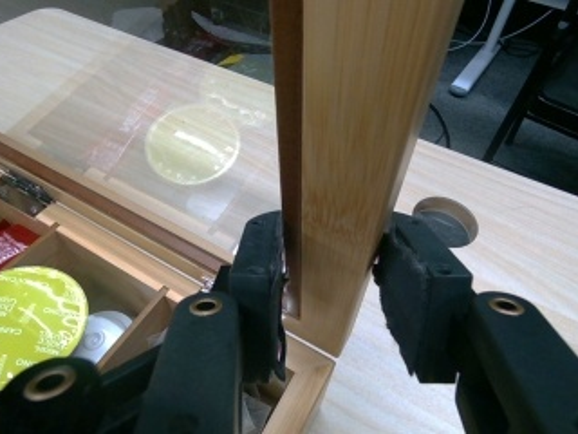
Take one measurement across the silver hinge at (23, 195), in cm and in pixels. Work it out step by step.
Real size ≈ 1.5 cm
Edges: (17, 206), (32, 181)
Size in pixels = √((32 − 17)² + (206 − 181)²) = 29 px
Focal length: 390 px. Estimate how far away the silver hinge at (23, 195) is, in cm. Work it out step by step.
Distance from the camera = focal length × real size ÷ size in pixels = 390 × 1.5 ÷ 29 = 20.2 cm
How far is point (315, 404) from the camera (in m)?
0.147
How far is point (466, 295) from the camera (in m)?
0.071
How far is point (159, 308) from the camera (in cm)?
17.0
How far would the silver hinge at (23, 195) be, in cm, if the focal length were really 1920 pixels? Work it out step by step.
Distance from the camera = focal length × real size ÷ size in pixels = 1920 × 1.5 ÷ 29 = 99.3 cm
